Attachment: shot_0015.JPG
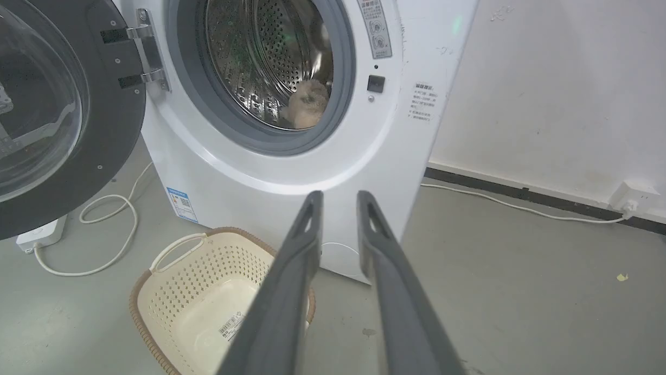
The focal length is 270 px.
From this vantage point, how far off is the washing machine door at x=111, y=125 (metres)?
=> approx. 0.456m
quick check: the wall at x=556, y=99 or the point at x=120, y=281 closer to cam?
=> the point at x=120, y=281
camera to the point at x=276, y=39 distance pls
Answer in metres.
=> approx. 0.764m
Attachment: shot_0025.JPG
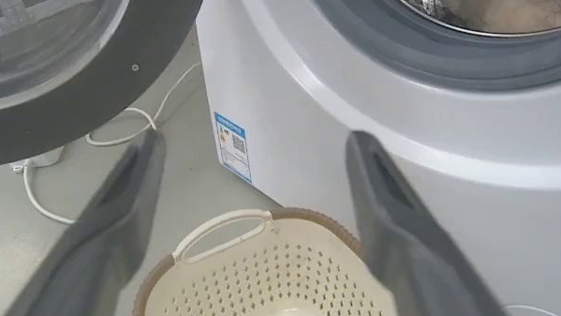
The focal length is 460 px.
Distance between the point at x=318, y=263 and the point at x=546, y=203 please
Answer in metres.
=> approx. 0.254m
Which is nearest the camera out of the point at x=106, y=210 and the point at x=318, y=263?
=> the point at x=106, y=210
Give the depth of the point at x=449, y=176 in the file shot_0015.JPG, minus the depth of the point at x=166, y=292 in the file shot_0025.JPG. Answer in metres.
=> 0.499m
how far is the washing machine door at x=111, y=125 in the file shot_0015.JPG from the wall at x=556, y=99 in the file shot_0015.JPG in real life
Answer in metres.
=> approx. 1.089m
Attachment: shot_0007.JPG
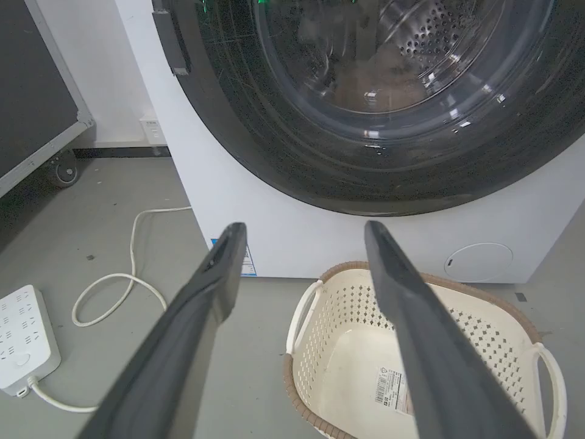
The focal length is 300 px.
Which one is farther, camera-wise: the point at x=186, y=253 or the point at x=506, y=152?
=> the point at x=186, y=253
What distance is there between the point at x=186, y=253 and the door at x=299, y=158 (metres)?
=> approx. 0.479m
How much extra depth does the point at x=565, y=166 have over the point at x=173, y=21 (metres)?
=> approx. 0.078m
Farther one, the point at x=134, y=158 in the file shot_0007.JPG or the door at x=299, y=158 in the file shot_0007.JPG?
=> the point at x=134, y=158 in the file shot_0007.JPG
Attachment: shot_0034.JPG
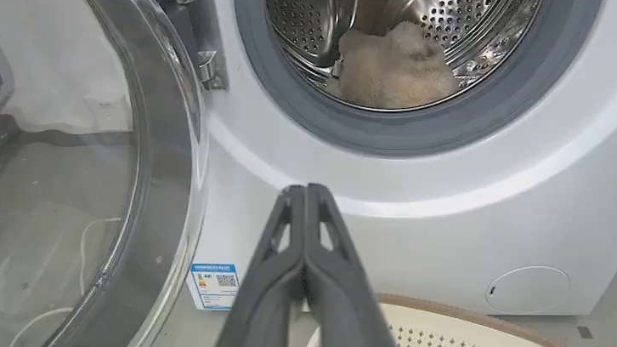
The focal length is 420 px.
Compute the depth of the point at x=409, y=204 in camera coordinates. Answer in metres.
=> approx. 0.526m
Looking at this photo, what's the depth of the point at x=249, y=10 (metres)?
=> approx. 0.404m
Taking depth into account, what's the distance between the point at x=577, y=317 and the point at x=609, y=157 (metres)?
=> approx. 0.340m
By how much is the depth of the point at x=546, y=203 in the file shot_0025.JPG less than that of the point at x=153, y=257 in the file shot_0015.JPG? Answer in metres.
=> 0.307m
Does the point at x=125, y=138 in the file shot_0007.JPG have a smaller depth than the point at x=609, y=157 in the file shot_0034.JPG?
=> no
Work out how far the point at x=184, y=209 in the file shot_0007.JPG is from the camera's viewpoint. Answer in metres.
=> approx. 0.886m
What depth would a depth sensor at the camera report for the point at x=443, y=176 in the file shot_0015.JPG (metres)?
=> approx. 0.996m
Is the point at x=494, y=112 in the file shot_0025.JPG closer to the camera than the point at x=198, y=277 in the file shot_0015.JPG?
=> yes
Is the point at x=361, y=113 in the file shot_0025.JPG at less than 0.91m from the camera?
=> yes
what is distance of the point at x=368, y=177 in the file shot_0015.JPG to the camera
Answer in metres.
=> approx. 0.448m
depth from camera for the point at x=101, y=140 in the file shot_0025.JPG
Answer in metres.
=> approx. 0.891m
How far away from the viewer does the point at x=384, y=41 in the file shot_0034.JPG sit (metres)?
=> approx. 0.642m
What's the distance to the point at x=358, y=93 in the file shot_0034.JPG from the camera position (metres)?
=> approx. 0.688m
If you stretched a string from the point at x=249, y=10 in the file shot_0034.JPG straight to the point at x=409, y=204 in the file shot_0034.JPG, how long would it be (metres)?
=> approx. 0.298m
